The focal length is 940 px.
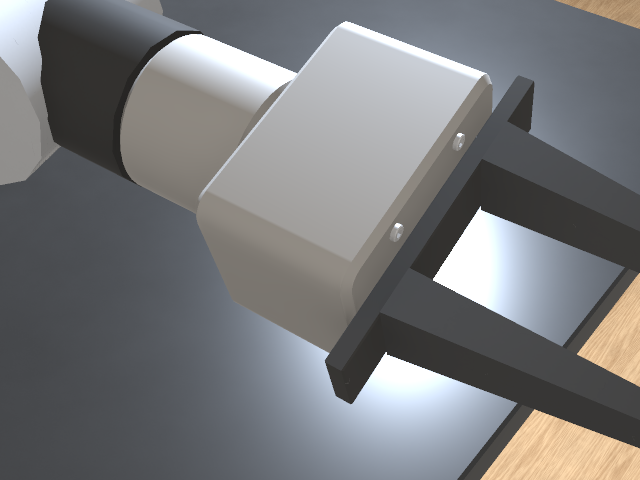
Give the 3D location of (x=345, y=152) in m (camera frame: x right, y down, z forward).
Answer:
(0.007, -0.024, 0.258)

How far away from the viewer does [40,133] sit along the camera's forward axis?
0.308m

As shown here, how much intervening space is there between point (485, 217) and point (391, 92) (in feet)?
1.091

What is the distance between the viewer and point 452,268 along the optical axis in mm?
555

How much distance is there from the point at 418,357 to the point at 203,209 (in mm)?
72

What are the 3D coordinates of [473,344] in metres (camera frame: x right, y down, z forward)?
(0.039, 0.027, 0.242)

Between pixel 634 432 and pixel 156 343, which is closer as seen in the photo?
pixel 634 432

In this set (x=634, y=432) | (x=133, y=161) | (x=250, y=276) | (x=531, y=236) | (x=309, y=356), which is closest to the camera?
(x=634, y=432)

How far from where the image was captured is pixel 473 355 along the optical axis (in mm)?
244

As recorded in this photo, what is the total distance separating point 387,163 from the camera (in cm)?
25.4

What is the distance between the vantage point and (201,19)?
768 millimetres

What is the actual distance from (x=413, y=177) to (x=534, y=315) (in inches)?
11.72

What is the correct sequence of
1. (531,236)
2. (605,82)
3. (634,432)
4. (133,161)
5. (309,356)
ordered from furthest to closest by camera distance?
1. (605,82)
2. (531,236)
3. (309,356)
4. (133,161)
5. (634,432)

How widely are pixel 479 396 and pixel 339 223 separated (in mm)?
266

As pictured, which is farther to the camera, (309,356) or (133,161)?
(309,356)

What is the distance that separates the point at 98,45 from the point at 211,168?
58mm

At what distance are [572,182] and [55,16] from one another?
172 mm

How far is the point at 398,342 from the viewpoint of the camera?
26.0 cm

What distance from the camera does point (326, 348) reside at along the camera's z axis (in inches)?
11.15

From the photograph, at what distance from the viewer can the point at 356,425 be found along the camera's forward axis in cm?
47.3

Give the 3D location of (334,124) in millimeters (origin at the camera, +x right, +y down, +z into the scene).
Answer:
(4, -32, 264)

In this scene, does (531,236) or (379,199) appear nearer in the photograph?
(379,199)

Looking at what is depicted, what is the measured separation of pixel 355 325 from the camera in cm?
25.0
